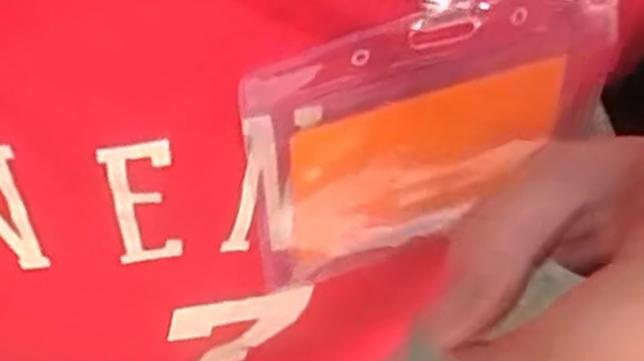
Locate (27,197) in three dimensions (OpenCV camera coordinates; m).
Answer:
(-0.069, 0.004, 0.228)

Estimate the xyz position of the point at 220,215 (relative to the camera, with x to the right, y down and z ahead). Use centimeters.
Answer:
(-2.6, 0.9, 24.5)

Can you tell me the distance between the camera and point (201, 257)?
0.846 ft

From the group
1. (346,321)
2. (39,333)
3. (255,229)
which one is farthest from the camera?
(346,321)

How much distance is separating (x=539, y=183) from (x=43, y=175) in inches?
4.55

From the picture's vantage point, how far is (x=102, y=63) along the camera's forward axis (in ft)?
0.67

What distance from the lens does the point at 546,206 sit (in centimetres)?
22.4

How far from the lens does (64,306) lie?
272mm

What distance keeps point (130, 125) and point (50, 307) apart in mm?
83

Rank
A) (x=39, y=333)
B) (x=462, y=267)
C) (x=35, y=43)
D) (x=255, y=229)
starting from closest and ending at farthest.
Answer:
(x=35, y=43)
(x=462, y=267)
(x=255, y=229)
(x=39, y=333)

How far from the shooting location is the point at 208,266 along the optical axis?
0.860 ft

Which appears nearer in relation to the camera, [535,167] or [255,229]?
[535,167]

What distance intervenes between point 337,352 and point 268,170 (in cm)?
17.4

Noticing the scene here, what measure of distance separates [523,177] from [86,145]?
0.335 ft

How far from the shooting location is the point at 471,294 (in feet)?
0.71

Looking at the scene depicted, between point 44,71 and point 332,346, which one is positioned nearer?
point 44,71

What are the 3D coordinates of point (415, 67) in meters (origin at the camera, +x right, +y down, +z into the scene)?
(0.023, -0.027, 0.229)

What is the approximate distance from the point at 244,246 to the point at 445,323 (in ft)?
0.21

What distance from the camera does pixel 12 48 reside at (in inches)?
7.86

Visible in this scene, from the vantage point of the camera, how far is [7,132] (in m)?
0.21

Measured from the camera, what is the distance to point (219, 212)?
244mm

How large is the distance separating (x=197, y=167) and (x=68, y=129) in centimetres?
3.2
